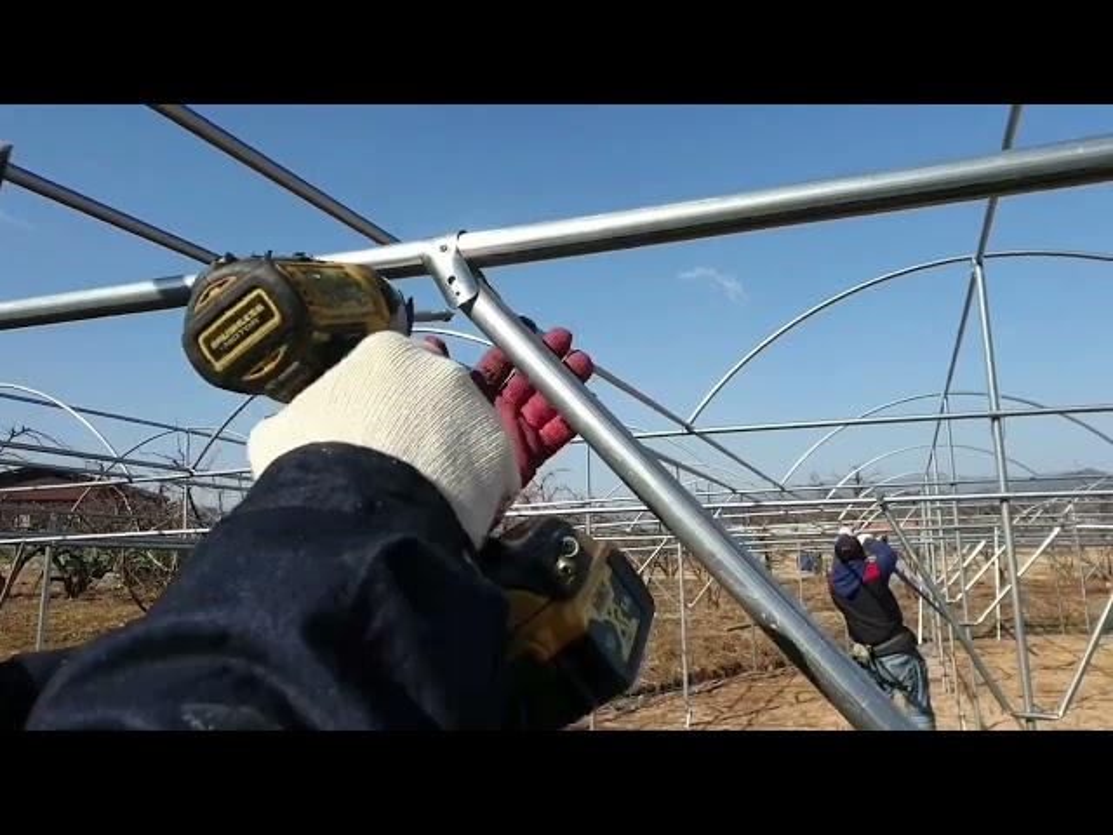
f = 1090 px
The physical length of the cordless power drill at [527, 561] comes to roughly 25.5 cm.
